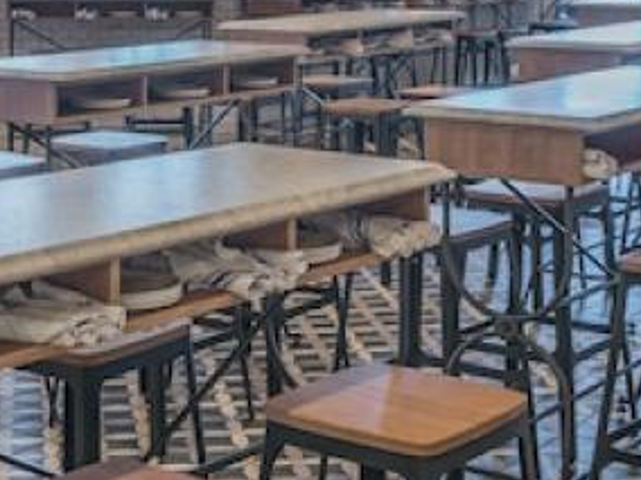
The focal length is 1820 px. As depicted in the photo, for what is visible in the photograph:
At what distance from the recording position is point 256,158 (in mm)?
3601

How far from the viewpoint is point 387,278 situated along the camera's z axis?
7431 millimetres

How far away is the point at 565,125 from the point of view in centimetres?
423

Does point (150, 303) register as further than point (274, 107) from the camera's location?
No

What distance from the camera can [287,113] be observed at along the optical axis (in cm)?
986

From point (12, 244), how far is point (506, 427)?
865mm

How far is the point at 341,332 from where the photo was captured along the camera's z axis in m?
5.43

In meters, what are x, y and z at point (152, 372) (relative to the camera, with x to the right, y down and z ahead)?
(-0.33, 0.26, 3.57)

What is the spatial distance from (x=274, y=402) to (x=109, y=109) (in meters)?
3.44

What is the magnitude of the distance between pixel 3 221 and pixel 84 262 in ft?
0.78

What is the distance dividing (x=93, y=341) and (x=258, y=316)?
2.03m

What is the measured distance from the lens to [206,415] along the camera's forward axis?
5265 mm

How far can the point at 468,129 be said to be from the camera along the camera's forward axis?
14.6 ft

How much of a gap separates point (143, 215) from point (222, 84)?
14.3 feet

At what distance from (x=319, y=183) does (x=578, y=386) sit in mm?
2751

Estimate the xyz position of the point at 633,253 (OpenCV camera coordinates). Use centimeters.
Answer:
(71, 3, 439)

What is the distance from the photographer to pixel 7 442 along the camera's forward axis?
4881 mm

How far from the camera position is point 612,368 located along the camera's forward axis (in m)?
4.21

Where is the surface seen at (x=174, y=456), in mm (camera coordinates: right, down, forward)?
(-388, 579, 4857)
